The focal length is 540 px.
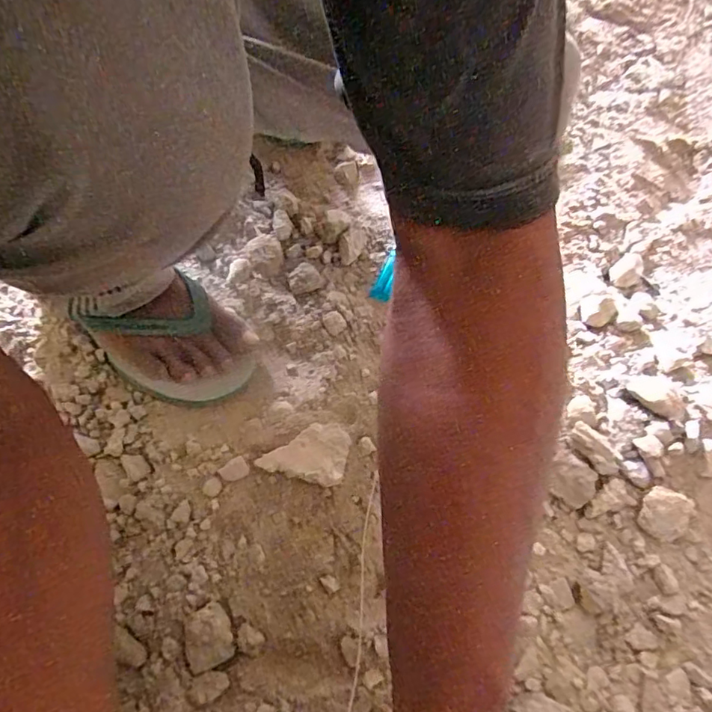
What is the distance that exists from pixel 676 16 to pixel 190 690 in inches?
42.52

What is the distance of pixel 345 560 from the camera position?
0.458m

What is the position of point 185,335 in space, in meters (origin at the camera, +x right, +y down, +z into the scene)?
(-0.165, -0.020, 0.520)

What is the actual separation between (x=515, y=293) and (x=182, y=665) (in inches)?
15.33

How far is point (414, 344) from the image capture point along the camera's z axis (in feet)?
0.793

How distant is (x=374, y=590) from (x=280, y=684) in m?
0.100

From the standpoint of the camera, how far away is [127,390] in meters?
0.511

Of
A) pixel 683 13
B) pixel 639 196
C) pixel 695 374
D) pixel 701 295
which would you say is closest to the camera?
pixel 695 374

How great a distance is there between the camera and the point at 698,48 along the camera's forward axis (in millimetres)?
803

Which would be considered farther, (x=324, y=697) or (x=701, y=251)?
(x=701, y=251)

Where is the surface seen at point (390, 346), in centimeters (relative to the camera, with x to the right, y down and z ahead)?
(1.6, -0.4, 25.4)

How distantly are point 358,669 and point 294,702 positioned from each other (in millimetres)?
54

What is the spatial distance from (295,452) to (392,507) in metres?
0.246

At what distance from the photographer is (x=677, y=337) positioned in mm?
545

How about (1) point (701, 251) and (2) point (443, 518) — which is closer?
(2) point (443, 518)

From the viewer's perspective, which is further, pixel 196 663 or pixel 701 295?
pixel 701 295

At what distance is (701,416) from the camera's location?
0.482 m

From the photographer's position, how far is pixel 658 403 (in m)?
0.494

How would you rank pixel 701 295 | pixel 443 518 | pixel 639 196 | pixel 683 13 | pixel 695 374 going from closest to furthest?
pixel 443 518
pixel 695 374
pixel 701 295
pixel 639 196
pixel 683 13

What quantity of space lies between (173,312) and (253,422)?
13.3 centimetres

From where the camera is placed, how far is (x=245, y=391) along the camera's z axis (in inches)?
20.84

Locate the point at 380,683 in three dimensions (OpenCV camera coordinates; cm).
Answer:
(1.9, 25.9, 42.3)

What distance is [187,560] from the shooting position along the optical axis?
44.8 centimetres
